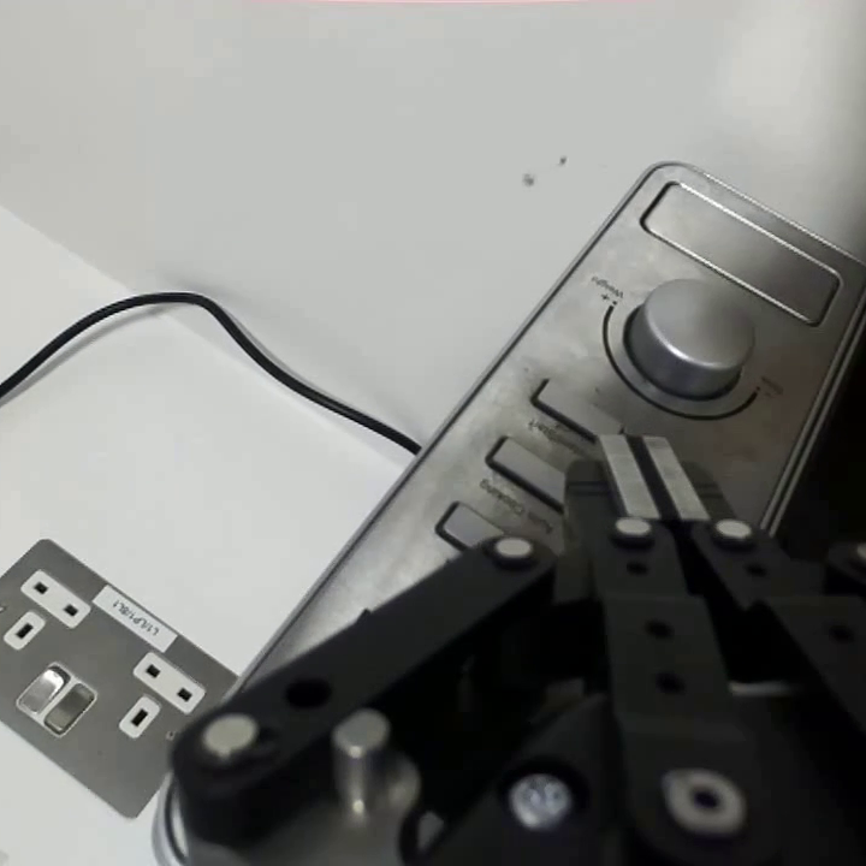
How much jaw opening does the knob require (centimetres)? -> 3.1 cm
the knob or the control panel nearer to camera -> The control panel
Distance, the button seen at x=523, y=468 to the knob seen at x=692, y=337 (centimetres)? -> 5.9 cm
